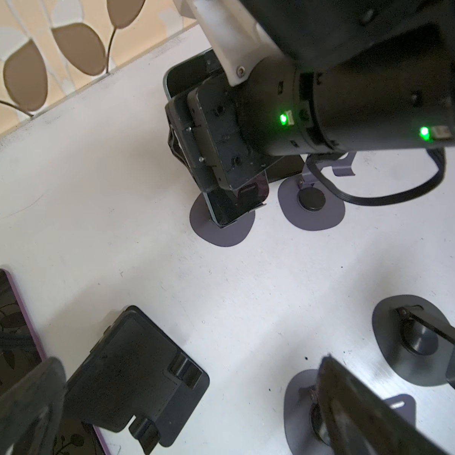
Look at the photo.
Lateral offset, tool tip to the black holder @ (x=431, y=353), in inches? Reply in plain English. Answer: Lining my fingers up with the black holder @ (x=431, y=353) takes a sideways move of 9.5in to the right.
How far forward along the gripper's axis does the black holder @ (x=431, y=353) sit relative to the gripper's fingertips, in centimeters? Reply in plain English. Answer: The fingertips would draw even with the black holder @ (x=431, y=353) after a forward move of 11.1cm.
